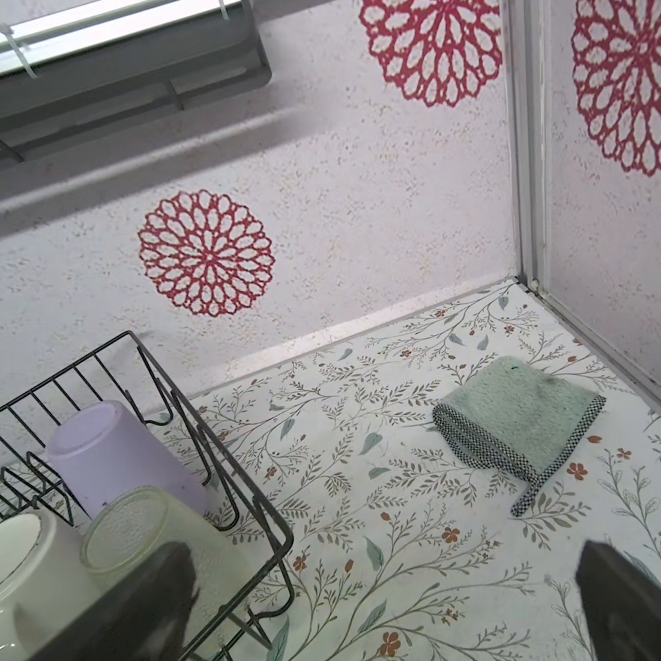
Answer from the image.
Q1. Would the horizontal pixel coordinate of the centre be larger than that of the white mug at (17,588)?
A1. yes

Q2. If the green cloth at (514,422) were dragged vertically to the bottom of the photo, would the bottom-right quarter contain it?
A2. yes

Q3. If every pixel's y were replaced by height minus y, which side would the green cloth at (514,422) land on, left or right?
A3. right

Q4. If the gripper shifted slightly right, as seen from its camera, would its distance to the white mug become larger or smaller?
A4. larger

Q5. Gripper shoves the lilac tumbler sideways, camera view: which way does it go, left or right?
A5. left

